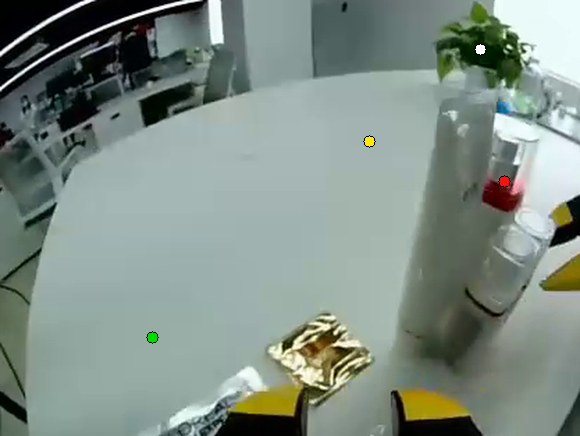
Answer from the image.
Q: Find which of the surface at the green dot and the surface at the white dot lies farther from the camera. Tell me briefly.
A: Looks like the surface at the white dot.
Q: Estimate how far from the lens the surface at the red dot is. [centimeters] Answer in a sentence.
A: The camera is 14cm from the surface at the red dot.
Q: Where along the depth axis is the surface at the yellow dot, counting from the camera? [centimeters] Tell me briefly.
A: About 53cm from the camera.
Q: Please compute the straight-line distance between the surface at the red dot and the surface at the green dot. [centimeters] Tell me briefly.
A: Around 31cm.
